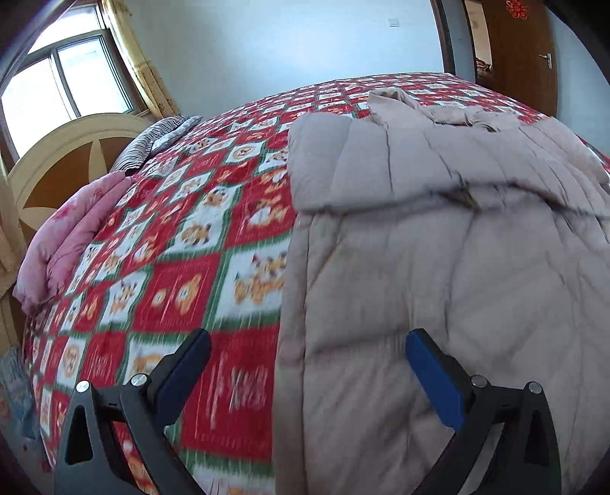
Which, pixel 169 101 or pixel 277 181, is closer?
pixel 277 181

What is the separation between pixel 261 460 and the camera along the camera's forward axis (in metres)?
0.098

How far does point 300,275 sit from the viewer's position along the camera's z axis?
0.143 metres

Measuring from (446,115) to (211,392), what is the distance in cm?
47.0

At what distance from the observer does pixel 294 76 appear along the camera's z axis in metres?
1.541

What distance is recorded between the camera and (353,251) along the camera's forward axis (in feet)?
0.449

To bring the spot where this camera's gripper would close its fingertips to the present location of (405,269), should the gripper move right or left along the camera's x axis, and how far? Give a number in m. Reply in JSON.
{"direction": "right", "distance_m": 0.053}

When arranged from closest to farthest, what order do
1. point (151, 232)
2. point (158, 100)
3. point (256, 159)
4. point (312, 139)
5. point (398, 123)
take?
point (312, 139)
point (398, 123)
point (151, 232)
point (256, 159)
point (158, 100)

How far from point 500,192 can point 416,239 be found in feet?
0.284

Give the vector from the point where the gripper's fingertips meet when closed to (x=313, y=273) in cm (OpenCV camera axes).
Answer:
(0.3, -2.8, 0.7)

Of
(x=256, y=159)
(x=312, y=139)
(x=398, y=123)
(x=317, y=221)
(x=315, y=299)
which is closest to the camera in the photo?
(x=315, y=299)

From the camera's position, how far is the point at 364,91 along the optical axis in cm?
56.4

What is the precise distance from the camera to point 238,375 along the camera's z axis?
0.454 ft

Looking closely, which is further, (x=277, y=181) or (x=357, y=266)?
(x=277, y=181)

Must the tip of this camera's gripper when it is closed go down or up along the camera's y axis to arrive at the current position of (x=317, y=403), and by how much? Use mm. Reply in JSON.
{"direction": "down", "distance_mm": 28}

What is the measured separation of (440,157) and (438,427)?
0.178m

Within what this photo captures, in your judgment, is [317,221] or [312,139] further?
[312,139]

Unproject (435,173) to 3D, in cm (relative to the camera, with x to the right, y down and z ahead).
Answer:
(9.2, -6.4, 14.1)

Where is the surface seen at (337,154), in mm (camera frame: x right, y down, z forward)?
(27, -95, 190)

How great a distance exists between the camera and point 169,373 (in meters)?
0.068

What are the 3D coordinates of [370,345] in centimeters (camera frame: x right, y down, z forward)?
(2.9, 3.8, 10.1)

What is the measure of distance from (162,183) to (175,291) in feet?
1.328

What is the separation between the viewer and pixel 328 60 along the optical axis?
1422mm

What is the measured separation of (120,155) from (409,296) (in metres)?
1.383

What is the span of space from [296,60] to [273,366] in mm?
2185

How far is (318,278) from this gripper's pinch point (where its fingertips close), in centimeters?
2.7

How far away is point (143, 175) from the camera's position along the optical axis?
672mm
